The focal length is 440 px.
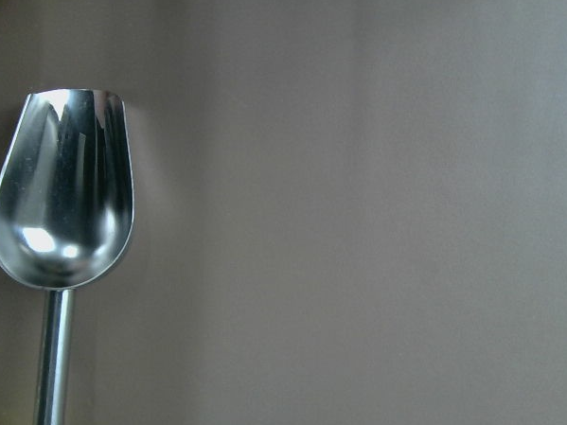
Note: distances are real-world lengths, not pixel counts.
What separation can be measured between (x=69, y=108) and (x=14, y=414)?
24.2 cm

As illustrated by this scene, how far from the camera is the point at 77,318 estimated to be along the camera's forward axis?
0.344 metres

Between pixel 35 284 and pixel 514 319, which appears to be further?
pixel 514 319

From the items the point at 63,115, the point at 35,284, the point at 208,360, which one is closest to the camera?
the point at 35,284

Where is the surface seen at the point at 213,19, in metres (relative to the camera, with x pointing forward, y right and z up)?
(0.337, -0.054, 0.148)

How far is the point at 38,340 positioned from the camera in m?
0.344

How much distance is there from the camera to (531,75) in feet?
1.122

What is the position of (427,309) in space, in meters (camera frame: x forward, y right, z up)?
(0.348, 0.115, -0.077)

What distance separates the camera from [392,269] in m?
0.347

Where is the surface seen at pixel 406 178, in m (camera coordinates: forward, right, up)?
(0.344, 0.097, 0.027)

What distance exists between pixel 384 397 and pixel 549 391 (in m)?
0.136

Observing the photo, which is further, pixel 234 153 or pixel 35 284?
pixel 234 153

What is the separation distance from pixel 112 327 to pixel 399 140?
0.883 feet

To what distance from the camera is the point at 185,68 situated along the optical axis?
0.338m

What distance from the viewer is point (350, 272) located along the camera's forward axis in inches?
13.63

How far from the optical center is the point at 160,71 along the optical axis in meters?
0.338

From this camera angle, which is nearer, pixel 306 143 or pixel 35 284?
pixel 35 284

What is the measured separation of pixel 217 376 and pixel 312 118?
8.53 inches

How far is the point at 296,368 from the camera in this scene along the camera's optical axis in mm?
349

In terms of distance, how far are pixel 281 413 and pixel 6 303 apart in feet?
0.761

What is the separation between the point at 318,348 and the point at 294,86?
0.681 feet

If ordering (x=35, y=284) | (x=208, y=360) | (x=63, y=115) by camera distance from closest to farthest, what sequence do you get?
(x=35, y=284) < (x=63, y=115) < (x=208, y=360)

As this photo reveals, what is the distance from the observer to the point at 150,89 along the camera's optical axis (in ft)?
1.110
